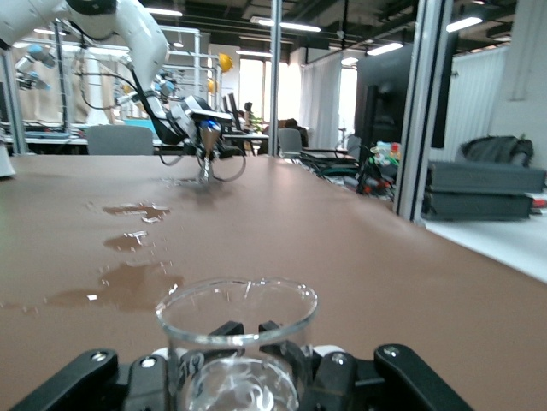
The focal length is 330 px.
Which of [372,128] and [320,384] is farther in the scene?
[372,128]

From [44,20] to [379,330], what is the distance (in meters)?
1.106

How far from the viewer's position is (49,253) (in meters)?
0.460

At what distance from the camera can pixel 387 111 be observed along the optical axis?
3.830 feet

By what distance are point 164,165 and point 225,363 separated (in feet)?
4.194

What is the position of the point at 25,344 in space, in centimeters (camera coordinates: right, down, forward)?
(-21.3, 11.7, 27.9)

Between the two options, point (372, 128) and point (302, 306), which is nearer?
point (302, 306)

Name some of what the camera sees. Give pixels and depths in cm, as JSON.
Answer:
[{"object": "cup", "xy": [237, 338], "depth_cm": 10.3}]

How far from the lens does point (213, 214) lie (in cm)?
67.6

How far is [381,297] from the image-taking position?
377 millimetres

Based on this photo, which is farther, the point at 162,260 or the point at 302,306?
the point at 162,260

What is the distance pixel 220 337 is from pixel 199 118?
0.845m

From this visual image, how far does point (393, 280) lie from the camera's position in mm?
418

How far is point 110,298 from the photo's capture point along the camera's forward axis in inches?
13.93

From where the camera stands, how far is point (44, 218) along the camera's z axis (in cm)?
60.1

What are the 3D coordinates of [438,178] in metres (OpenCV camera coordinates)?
(0.351, -0.061, 0.710)

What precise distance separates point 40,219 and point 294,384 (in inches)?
26.35

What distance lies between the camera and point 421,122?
0.615m
